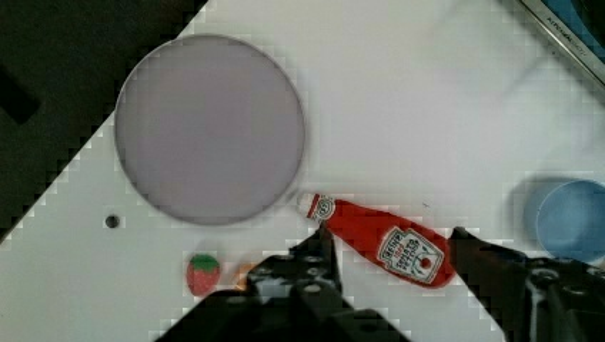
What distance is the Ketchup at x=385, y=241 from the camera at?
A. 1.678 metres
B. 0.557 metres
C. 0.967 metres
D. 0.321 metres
B. 0.557 metres
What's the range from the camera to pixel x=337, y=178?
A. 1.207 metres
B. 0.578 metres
B. 0.578 metres
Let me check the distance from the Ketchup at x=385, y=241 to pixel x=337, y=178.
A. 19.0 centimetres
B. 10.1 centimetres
B. 10.1 centimetres
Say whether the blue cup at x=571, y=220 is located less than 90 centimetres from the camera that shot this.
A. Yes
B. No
A. Yes
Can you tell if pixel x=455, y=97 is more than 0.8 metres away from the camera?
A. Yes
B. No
B. No
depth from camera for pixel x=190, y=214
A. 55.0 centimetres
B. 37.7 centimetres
A. 55.0 centimetres
